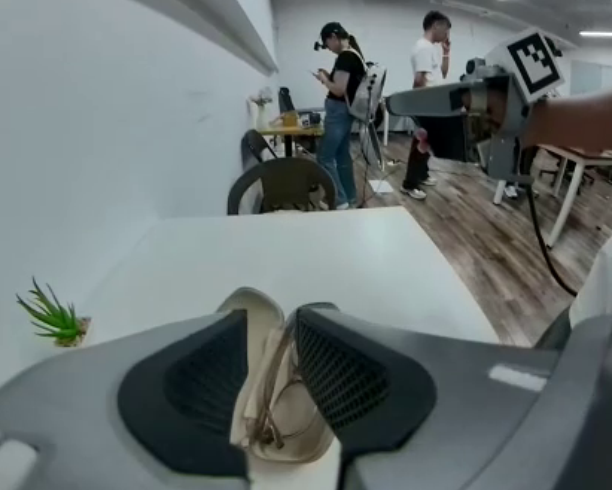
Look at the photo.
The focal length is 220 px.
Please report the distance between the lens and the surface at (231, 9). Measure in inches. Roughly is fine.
About 27 inches.
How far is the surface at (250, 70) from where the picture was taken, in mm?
Roughly 1665 millimeters.
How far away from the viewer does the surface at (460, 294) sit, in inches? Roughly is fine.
12 inches, roughly.
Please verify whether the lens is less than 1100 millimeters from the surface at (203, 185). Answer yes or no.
Yes
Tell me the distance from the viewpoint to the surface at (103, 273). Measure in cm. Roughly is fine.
Close to 33 centimeters.
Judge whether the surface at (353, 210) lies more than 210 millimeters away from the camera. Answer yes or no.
Yes
